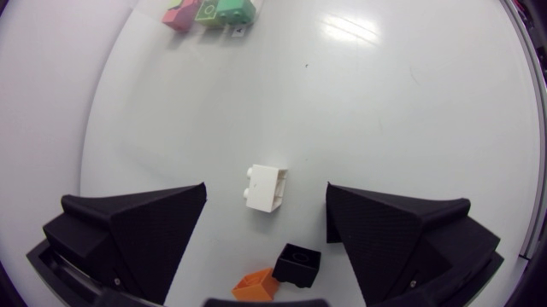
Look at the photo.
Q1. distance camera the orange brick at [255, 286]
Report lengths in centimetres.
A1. 12.0 centimetres

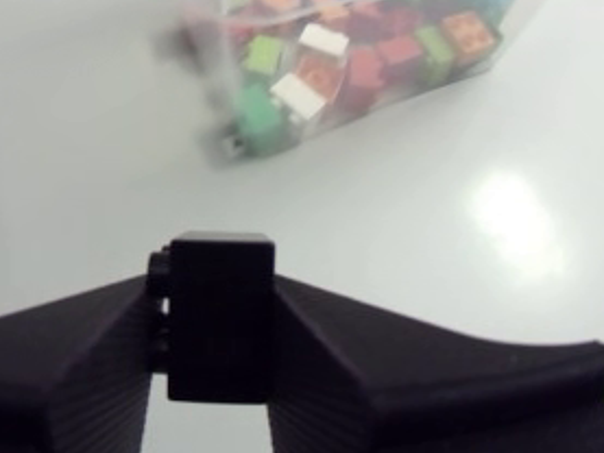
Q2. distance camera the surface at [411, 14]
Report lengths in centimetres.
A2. 23.0 centimetres

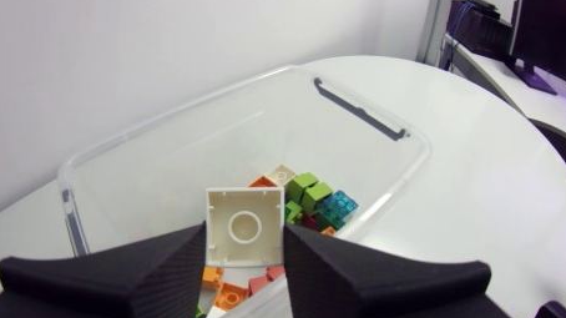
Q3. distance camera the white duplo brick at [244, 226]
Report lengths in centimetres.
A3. 11.1 centimetres

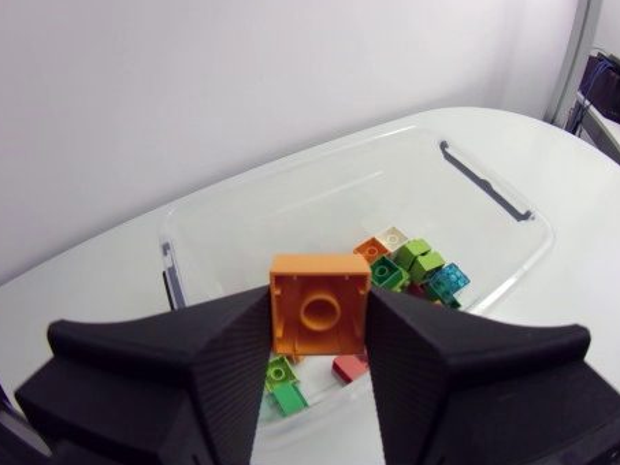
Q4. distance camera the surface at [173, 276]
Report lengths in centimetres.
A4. 19.9 centimetres

